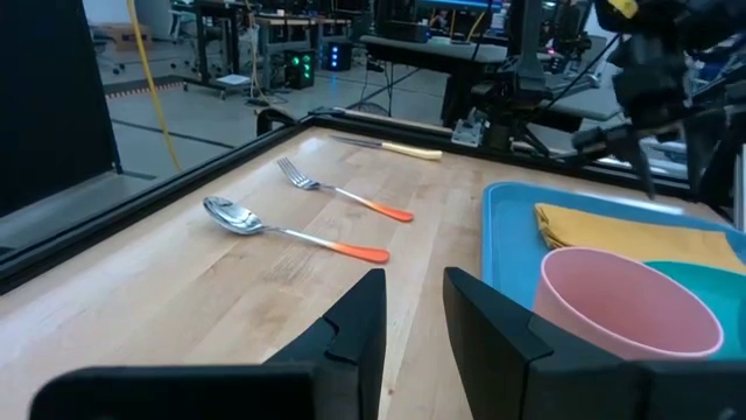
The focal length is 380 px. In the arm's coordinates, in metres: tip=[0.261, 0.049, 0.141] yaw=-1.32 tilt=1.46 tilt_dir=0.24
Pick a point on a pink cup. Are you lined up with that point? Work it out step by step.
Pink cup: pixel (604, 296)
Going straight down, the gripper lands: below the picture
Error right in the picture: about 0.134 m
Error up in the picture: about 0.088 m
Picture right, in the arm's axes = (cos(yaw), sin(yaw)) = (cos(-1.32), sin(-1.32)) = (0.248, -0.969)
Picture up, in the arm's axes = (-sin(yaw), cos(yaw)) = (0.969, 0.248)
Move = error right * picture right + error up * picture up = 0.134 * (0.248, -0.969) + 0.088 * (0.969, 0.248) = (0.119, -0.108) m
Goal = tip + move = (0.261, 0.049) + (0.119, -0.108) = (0.380, -0.059) m
Length of the move = sqrt(0.119^2 + (-0.108)^2) = 0.161 m
Lined up (within 0.02 m)? 0.161 >= 0.02, so no
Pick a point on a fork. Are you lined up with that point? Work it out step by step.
Fork: pixel (301, 181)
Going straight down, the gripper lands: below the picture
Error right in the picture: about -0.098 m
Error up in the picture: about 0.398 m
Picture right, in the arm's axes = (cos(yaw), sin(yaw)) = (cos(-1.32), sin(-1.32)) = (0.248, -0.969)
Picture up, in the arm's axes = (-sin(yaw), cos(yaw)) = (0.969, 0.248)
Move = error right * picture right + error up * picture up = -0.098 * (0.248, -0.969) + 0.398 * (0.969, 0.248) = (0.361, 0.194) m
Goal = tip + move = (0.261, 0.049) + (0.361, 0.194) = (0.622, 0.243) m
Length of the move = sqrt(0.361^2 + 0.194^2) = 0.410 m
Lined up (within 0.02 m)? 0.410 >= 0.02, so no
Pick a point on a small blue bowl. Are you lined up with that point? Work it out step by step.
Small blue bowl: pixel (713, 284)
Going straight down, the gripper lands: below the picture
Error right in the picture: about 0.339 m
Error up in the picture: about 0.210 m
Picture right, in the arm's axes = (cos(yaw), sin(yaw)) = (cos(-1.32), sin(-1.32)) = (0.248, -0.969)
Picture up, in the arm's axes = (-sin(yaw), cos(yaw)) = (0.969, 0.248)
Move = error right * picture right + error up * picture up = 0.339 * (0.248, -0.969) + 0.210 * (0.969, 0.248) = (0.288, -0.276) m
Goal = tip + move = (0.261, 0.049) + (0.288, -0.276) = (0.549, -0.227) m
Length of the move = sqrt(0.288^2 + (-0.276)^2) = 0.399 m
Lined up (within 0.02 m)? 0.399 >= 0.02, so no
